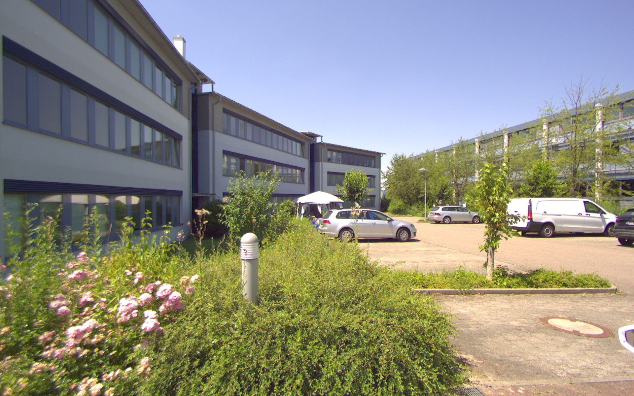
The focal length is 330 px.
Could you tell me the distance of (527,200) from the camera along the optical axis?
15.8 meters

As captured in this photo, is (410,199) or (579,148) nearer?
(579,148)

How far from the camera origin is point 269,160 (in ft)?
108

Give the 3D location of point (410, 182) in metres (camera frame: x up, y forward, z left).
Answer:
(2.33, 43.85, -12.34)

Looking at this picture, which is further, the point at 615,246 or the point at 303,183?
the point at 303,183

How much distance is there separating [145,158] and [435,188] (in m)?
23.0

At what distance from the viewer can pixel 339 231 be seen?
14.0 meters

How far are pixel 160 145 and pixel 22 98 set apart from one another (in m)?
8.89

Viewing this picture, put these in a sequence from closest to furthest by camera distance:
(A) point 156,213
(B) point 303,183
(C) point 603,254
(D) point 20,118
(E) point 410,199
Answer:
(D) point 20,118, (C) point 603,254, (A) point 156,213, (B) point 303,183, (E) point 410,199

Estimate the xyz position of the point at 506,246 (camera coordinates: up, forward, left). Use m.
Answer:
(-1.63, 12.13, -6.97)

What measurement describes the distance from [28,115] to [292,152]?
30.3 m

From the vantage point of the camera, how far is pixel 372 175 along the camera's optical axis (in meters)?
55.5

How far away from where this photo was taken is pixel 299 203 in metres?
27.0

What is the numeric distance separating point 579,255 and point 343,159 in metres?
40.8

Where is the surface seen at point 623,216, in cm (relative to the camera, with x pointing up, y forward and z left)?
(-59, 1224, -1146)

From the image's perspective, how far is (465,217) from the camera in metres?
27.1

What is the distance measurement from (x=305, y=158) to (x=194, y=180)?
800 inches

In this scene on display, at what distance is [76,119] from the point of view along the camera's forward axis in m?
10.5

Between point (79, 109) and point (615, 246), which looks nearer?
point (79, 109)

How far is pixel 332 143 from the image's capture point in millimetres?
47331

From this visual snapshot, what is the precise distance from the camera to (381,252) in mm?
10614

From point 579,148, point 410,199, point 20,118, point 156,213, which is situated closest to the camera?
point 20,118

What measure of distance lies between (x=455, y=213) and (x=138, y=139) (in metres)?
23.4
